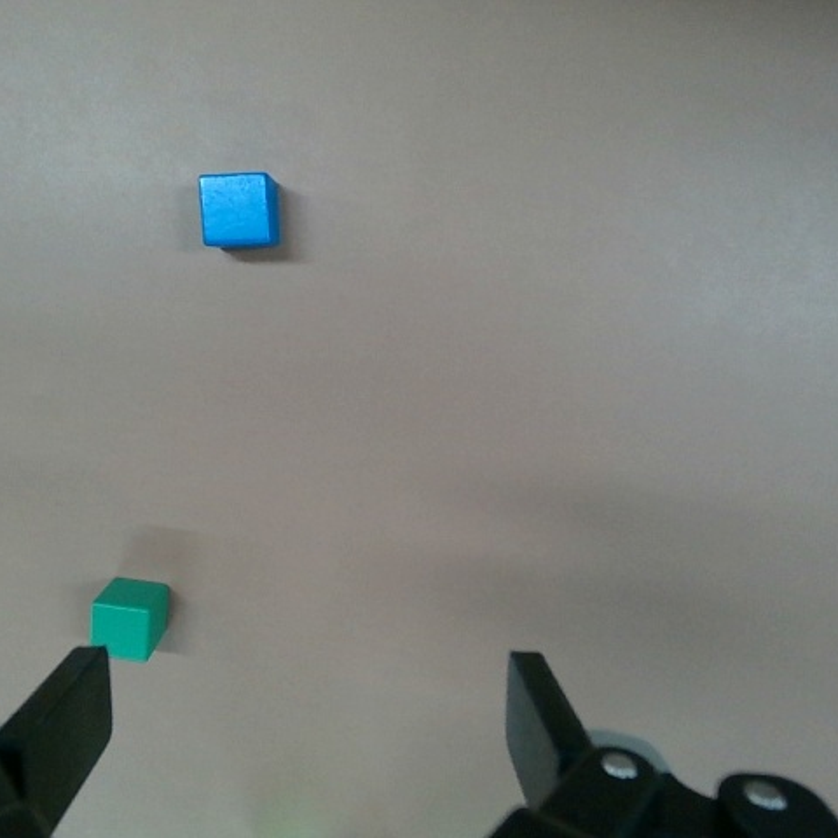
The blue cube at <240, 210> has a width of 5.5 cm.
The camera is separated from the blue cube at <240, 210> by 48.7 cm.
